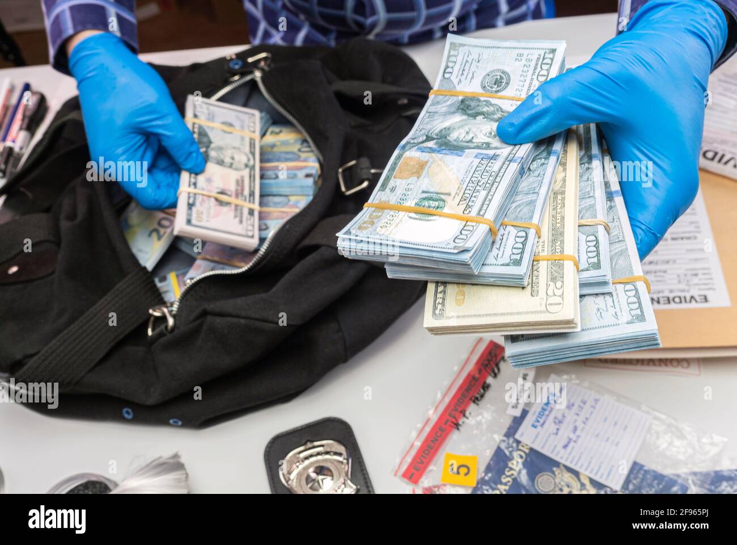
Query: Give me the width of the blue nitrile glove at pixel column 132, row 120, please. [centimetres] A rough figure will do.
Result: 8 cm
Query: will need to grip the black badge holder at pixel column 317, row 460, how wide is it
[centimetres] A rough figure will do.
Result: 7 cm
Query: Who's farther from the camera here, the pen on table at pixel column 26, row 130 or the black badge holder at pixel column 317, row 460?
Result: The pen on table
